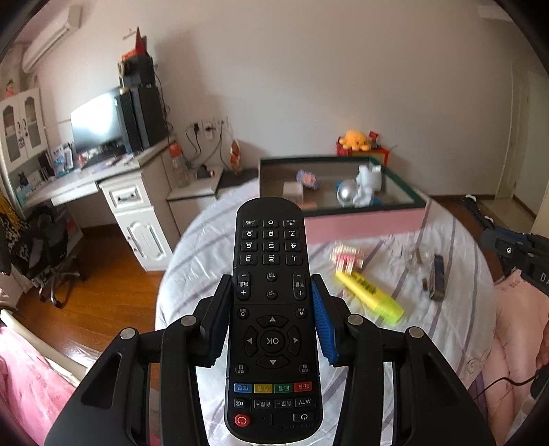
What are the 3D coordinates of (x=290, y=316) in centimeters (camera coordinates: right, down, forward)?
(1.0, 4.2, 9.3)

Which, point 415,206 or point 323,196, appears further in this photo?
point 323,196

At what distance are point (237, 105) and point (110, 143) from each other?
3.064ft

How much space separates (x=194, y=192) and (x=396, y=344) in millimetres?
1172

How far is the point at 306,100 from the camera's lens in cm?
117.4

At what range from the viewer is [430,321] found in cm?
17.4

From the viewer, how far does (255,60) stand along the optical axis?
1.005 m

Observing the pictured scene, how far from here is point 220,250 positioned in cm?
30.5

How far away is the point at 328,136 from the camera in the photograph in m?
1.318

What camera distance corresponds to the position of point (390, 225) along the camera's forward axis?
0.298 m

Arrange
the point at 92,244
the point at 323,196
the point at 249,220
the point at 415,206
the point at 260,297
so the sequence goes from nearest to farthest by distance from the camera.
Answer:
the point at 260,297 < the point at 249,220 < the point at 415,206 < the point at 323,196 < the point at 92,244

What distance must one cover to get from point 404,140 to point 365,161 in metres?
1.302

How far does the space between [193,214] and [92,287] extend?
3.273ft

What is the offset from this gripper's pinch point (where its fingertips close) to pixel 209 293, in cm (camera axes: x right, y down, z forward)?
(-7.3, 4.8, 11.2)

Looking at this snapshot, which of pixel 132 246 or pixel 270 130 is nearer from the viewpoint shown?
pixel 132 246

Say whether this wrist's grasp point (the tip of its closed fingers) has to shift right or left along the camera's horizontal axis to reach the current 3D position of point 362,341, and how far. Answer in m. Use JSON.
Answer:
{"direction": "right", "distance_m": 0.034}

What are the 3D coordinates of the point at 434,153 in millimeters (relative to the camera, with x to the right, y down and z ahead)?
(1474, -648, 1379)

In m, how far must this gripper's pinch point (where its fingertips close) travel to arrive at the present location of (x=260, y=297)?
0.033

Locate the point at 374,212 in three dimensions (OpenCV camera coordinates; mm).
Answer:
(154, -19, 283)

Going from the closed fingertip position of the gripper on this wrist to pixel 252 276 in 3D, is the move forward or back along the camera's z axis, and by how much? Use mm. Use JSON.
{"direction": "back", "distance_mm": 26}

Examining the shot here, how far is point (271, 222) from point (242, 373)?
8.3 centimetres

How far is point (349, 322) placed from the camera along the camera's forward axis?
0.074m

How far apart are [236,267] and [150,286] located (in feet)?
4.260

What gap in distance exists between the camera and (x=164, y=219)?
107.4 centimetres

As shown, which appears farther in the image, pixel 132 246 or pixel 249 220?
pixel 132 246

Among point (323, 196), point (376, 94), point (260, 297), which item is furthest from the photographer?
point (376, 94)

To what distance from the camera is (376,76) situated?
1.058 meters
